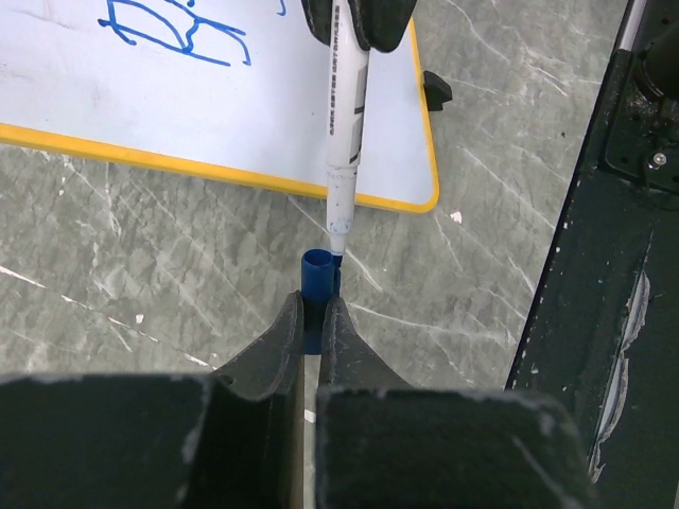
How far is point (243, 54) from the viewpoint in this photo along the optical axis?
0.222 metres

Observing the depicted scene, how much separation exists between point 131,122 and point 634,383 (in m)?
0.342

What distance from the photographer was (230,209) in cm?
31.6

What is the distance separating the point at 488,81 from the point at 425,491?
37.5cm

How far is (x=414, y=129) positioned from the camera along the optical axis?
0.298 m

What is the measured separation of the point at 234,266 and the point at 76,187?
0.468 ft

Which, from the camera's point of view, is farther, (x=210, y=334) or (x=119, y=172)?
(x=119, y=172)

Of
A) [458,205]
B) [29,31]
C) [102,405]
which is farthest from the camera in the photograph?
[458,205]

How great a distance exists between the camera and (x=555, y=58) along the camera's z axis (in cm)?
35.1

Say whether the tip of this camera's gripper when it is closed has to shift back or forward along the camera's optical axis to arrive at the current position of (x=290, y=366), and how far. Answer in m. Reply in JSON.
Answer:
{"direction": "back", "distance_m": 0.065}

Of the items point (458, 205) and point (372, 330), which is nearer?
point (372, 330)

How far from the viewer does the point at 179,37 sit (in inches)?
7.93

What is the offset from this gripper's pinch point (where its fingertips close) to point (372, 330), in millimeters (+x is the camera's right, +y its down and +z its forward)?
(30, 34, 145)

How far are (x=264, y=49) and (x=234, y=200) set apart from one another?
119mm

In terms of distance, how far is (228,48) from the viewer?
8.54 inches

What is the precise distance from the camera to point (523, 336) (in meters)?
0.293

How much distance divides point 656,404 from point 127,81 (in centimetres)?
36.8

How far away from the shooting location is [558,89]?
1.125 ft

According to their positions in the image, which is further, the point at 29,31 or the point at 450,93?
the point at 450,93

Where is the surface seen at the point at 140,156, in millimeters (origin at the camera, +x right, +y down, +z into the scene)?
(-85, -43, 177)

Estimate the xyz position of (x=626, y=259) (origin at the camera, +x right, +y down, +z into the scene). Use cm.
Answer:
(21.3, 0.2, 30.4)

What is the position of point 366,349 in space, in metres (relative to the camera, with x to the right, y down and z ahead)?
(0.006, 0.021, 0.095)

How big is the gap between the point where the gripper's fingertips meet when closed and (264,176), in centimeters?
9.1

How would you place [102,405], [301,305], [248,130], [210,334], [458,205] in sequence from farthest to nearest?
[458,205] > [210,334] > [248,130] > [301,305] > [102,405]

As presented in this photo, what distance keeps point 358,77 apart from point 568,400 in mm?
272

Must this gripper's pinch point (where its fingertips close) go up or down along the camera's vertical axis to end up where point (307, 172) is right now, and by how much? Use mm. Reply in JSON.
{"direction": "up", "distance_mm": 64}

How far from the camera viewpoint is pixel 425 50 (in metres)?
0.352
